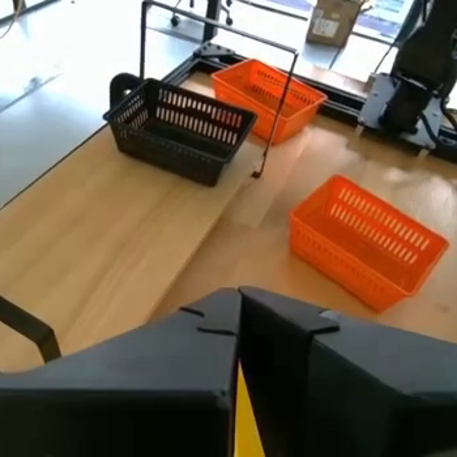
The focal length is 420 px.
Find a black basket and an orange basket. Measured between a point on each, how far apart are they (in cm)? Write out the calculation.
Black basket: pixel (180, 131), depth ≈ 57.0 cm
Orange basket: pixel (354, 236), depth ≈ 54.0 cm
Difference in the image plane ≈ 26.5 cm
Depth difference = 57.0 - 54.0 = 3.0 cm
Straight-line distance = √(difference in the image plane² + depth difference²) = √(26.5² + 3.0²) = 26.7 cm
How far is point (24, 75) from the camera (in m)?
2.28
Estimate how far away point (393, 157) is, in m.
0.67
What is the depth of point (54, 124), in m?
2.01
